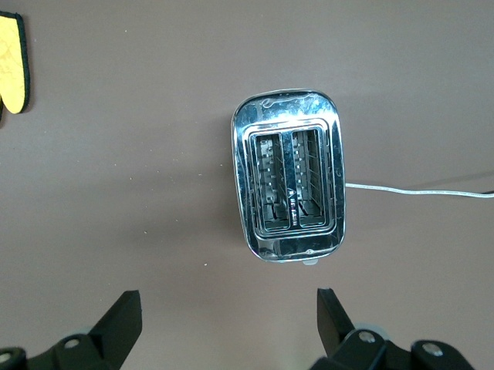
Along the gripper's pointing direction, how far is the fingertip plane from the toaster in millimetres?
263 mm
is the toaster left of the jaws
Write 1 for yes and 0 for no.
0
